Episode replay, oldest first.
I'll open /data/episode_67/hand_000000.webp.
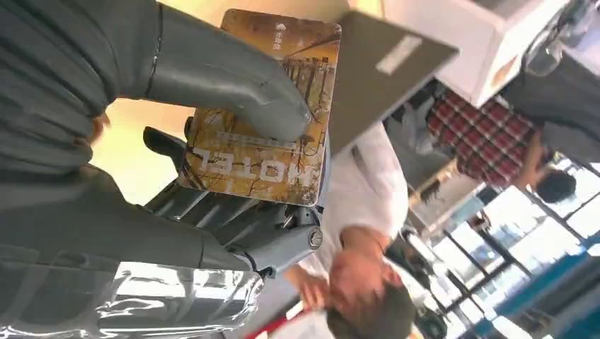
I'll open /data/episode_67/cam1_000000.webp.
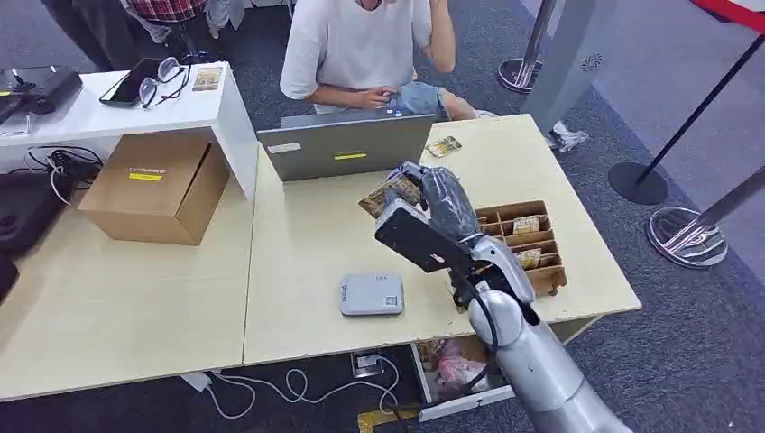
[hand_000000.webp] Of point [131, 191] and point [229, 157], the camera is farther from point [131, 191].
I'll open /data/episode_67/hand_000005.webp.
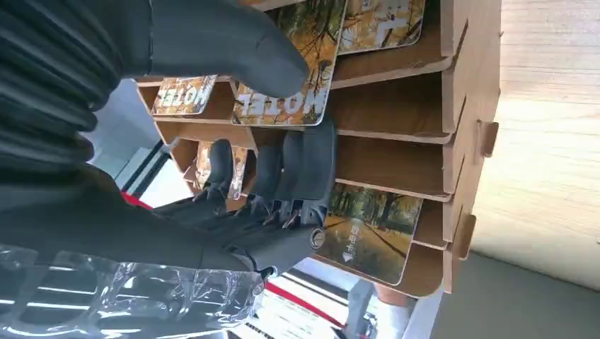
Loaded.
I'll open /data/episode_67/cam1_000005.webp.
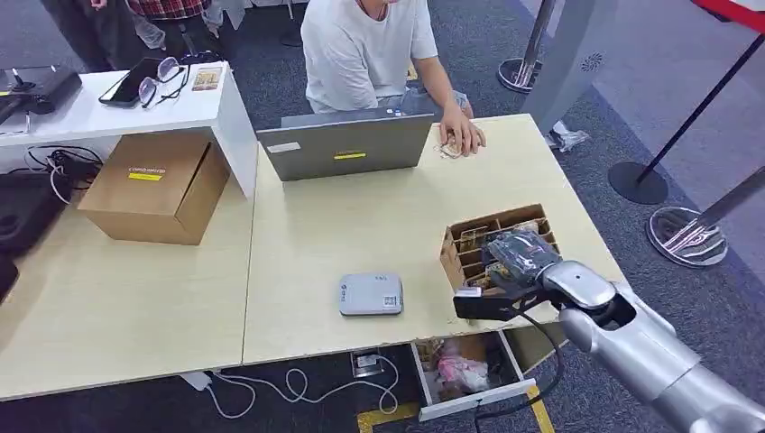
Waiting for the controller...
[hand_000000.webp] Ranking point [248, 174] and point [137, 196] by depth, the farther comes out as point [137, 196].
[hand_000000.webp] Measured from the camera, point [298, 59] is 12.5 centimeters away.
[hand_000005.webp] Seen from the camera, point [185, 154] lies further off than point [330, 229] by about 7.3 centimeters.
